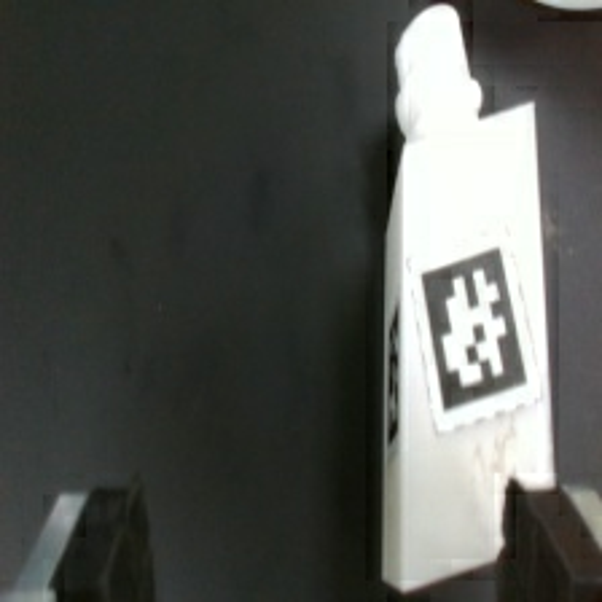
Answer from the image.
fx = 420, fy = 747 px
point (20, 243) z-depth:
6.0 in
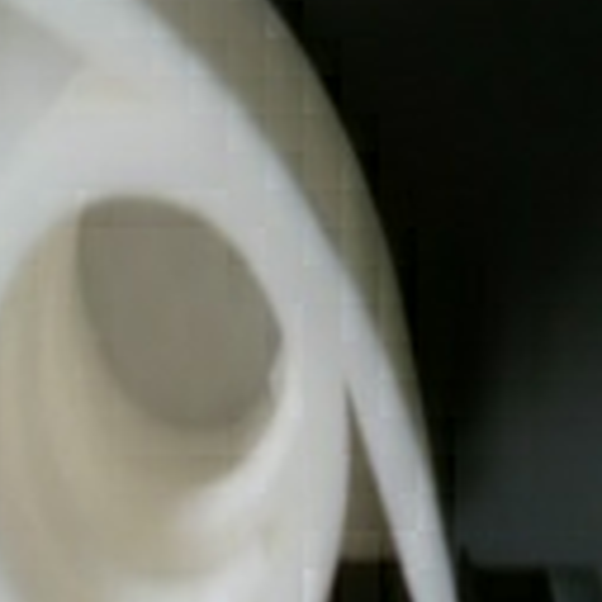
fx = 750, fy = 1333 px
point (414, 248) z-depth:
3.5 in
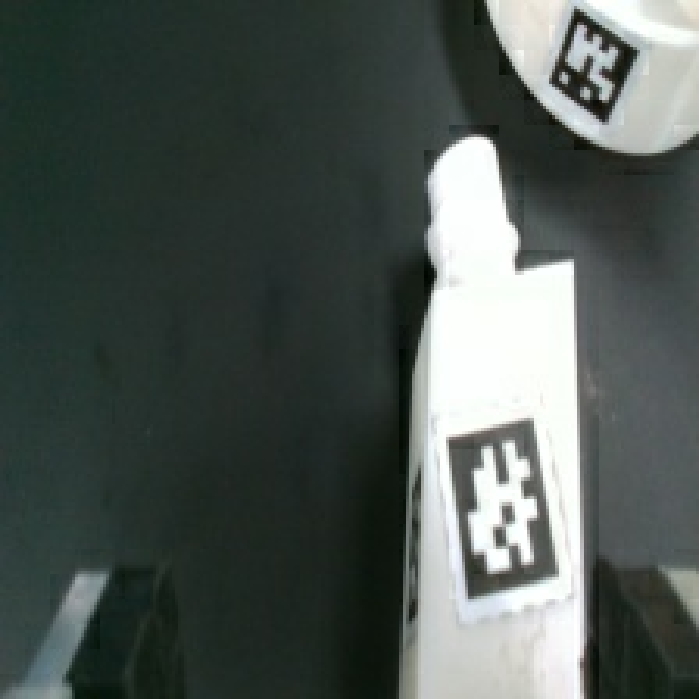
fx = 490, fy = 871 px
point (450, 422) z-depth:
4.4 in
